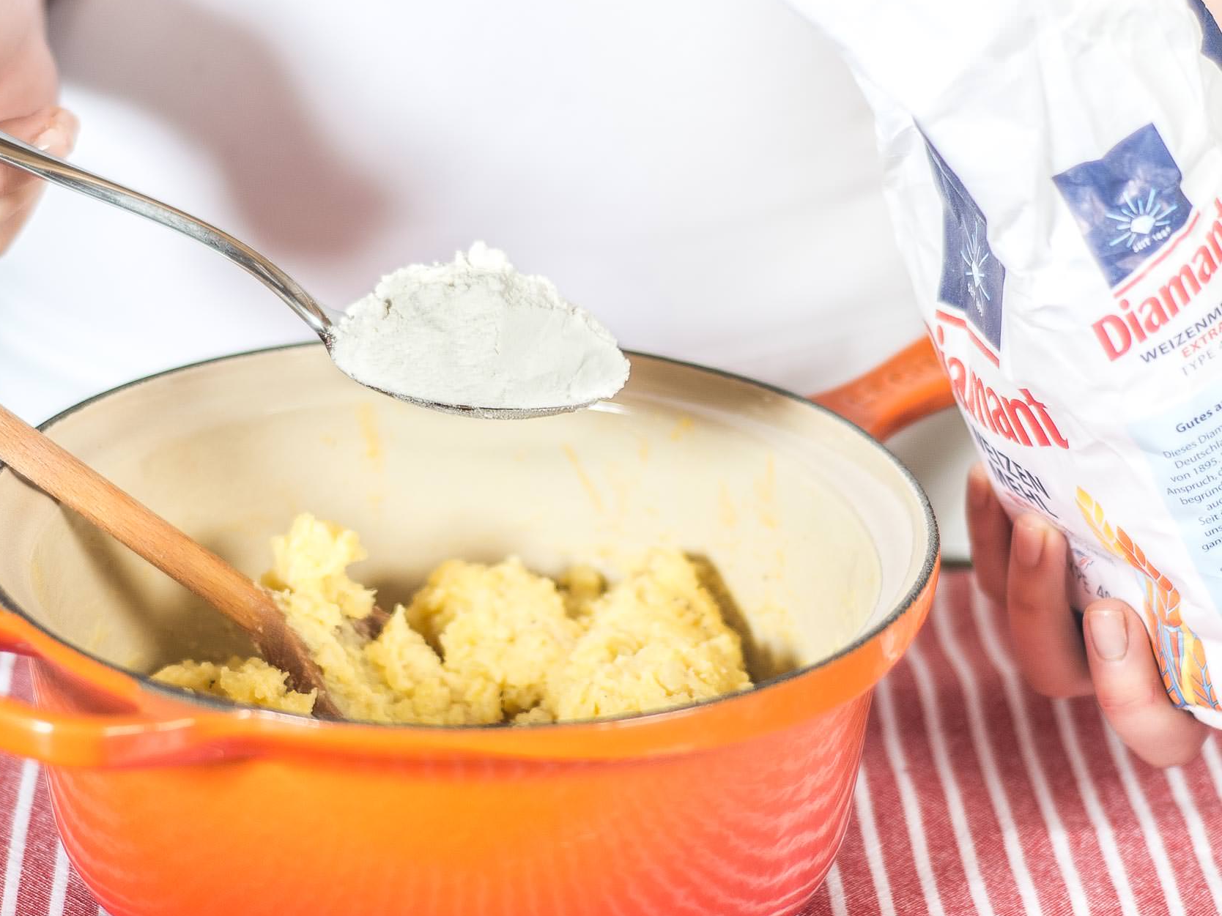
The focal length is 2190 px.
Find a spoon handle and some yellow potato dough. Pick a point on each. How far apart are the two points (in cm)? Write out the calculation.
Spoon handle: pixel (132, 203), depth: about 52.1 cm
Yellow potato dough: pixel (489, 640), depth: about 55.7 cm
Offset across the image: about 13.7 cm
Depth offset = 55.7 - 52.1 = 3.6 cm
Straight-line distance = sqrt(offset across the image^2 + depth offset^2) = sqrt(13.7^2 + 3.6^2) = 14.2 cm
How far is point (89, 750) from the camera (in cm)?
43.1
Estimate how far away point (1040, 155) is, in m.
0.458
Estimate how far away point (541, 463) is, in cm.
59.0
